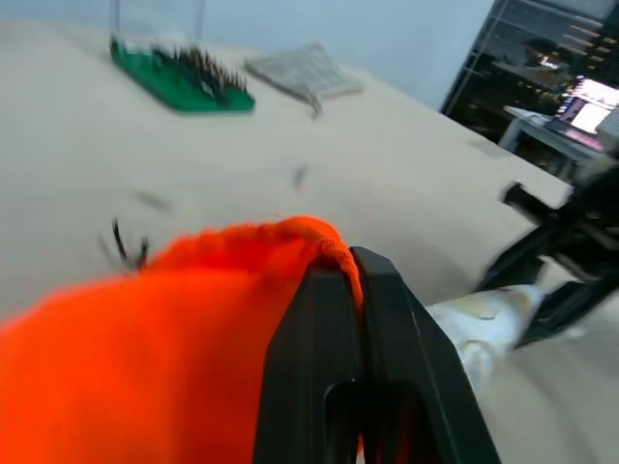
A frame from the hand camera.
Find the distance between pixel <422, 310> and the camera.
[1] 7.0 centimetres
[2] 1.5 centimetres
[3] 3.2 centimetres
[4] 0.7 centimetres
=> [1]
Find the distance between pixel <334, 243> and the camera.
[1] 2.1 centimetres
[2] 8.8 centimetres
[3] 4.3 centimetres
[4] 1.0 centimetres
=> [2]
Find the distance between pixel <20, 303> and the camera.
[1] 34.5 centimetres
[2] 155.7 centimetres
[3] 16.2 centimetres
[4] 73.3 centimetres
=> [3]
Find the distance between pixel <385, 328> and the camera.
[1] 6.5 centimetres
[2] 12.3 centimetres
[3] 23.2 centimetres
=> [1]
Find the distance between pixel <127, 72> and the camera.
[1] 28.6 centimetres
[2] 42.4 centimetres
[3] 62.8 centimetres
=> [2]
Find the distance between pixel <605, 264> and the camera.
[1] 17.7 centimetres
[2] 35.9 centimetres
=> [1]
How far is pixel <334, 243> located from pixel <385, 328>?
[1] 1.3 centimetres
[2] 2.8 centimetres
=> [2]
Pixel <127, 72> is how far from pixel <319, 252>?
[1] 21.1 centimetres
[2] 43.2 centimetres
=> [2]
